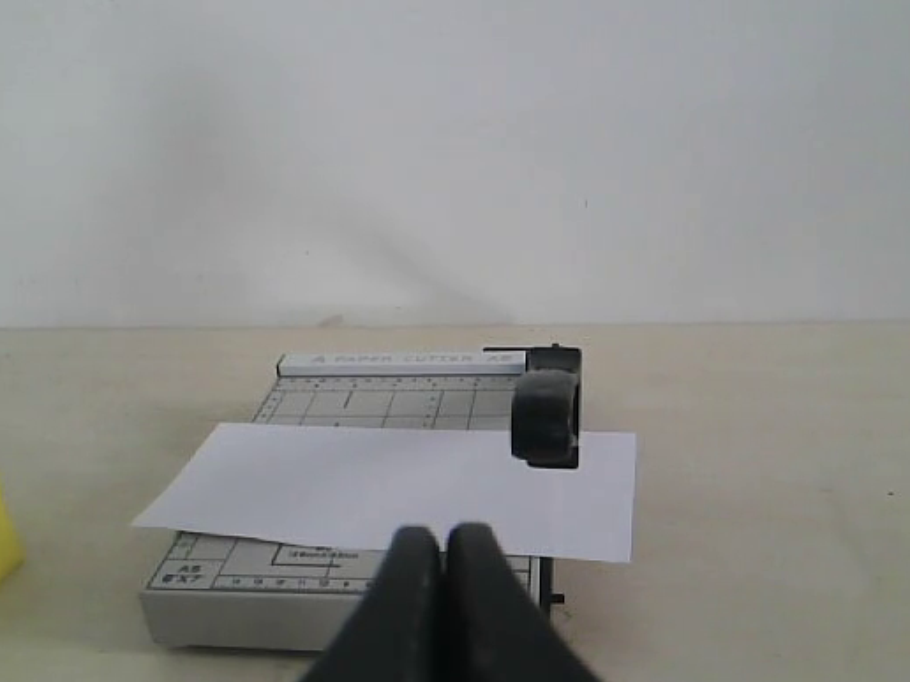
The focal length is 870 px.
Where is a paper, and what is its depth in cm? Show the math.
Pixel: (311, 487)
Opposite edges: (177, 476), (633, 498)
Size in pixels = √((633 − 177)² + (498 − 476)²) = 457 px
True size ≈ 24.1 cm
Distance from the camera = focal length × true size / size in pixels = 870 × 24.1 / 457 = 45.9 cm
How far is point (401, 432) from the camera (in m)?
0.496
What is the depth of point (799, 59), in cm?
59.0
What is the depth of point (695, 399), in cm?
58.1
